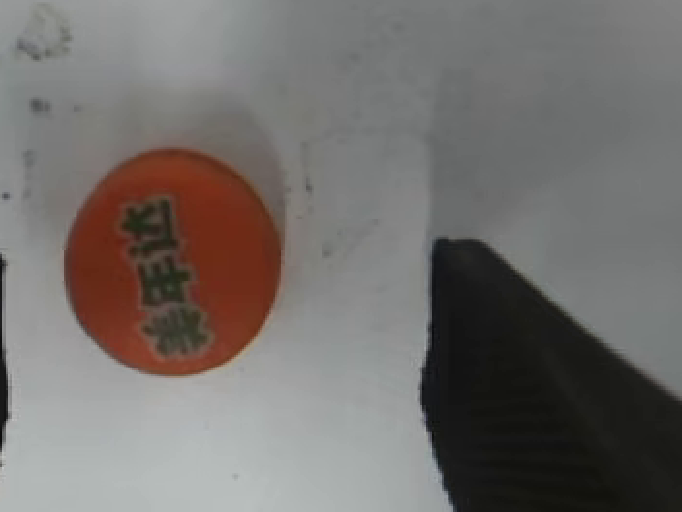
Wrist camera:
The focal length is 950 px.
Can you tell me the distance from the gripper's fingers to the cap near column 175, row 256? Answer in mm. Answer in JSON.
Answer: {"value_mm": 10}
